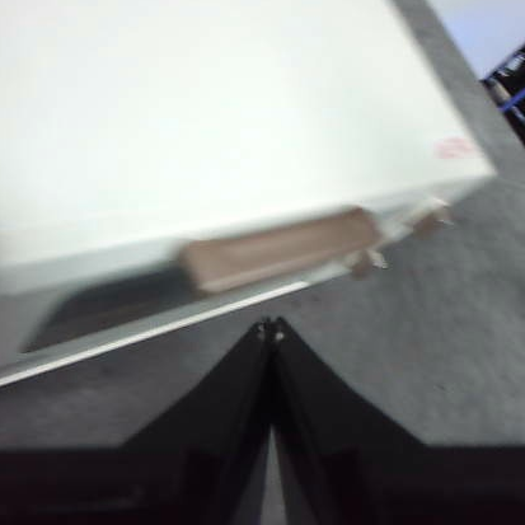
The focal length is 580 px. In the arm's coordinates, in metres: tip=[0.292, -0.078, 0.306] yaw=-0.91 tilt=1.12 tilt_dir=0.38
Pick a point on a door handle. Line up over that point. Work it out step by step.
Door handle: pixel (277, 251)
Spot straight below the gripper: (131, 472)
Offset right in the image ≈ 0.058 m
Offset up in the image ≈ 0.112 m
Image right, in the arm's axes = (cos(yaw), sin(yaw)) = (cos(-0.91), sin(-0.91)) = (0.614, -0.790)
Image up, in the arm's axes = (-sin(yaw), cos(yaw)) = (0.790, 0.614)
Move = offset right × image right + offset up × image up = 0.058 × (0.614, -0.790) + 0.112 × (0.790, 0.614) = (0.124, 0.023) m
New position = tip + move = (0.292, -0.078) + (0.124, 0.023) = (0.416, -0.055) m
Length of the move = √(0.124² + 0.023²) = 0.126 m
Lined up before the move (within 0.02 m)? 0.126 ≥ 0.02, so no
